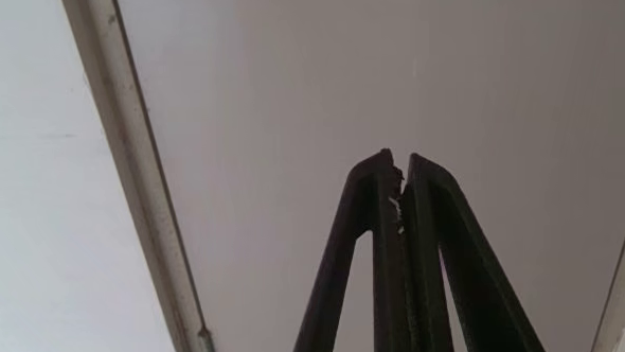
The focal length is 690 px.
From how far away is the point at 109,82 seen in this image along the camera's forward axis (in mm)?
638

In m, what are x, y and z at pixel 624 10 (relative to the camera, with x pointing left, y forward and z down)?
(-0.267, 0.581, -0.142)

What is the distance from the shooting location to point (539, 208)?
0.716 metres

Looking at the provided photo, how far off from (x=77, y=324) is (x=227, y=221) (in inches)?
9.32

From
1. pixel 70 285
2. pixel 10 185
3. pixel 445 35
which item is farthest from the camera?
pixel 70 285

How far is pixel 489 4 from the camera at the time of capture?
583 mm

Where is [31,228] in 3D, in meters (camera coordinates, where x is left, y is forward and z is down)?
(0.292, 0.721, 0.055)

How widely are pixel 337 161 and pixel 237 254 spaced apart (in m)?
0.175

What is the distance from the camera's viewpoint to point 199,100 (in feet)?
2.137

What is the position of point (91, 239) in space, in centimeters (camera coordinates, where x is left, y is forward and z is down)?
(23.2, 72.6, 6.6)

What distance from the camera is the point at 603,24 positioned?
0.590 m

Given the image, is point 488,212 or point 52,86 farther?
point 488,212

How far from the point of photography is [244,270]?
0.790 m

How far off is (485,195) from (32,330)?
1.815 feet

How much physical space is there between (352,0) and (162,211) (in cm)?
30.9

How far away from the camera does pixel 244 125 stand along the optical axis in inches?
26.30

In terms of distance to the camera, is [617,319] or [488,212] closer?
[488,212]

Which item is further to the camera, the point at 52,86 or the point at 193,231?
the point at 193,231

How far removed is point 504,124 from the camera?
2.148ft

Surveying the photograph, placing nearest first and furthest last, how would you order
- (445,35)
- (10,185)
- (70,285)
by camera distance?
(445,35) → (10,185) → (70,285)

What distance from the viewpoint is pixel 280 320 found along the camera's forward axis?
84.2 centimetres

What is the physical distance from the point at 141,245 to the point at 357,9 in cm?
33.8

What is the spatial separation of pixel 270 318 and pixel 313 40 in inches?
14.85
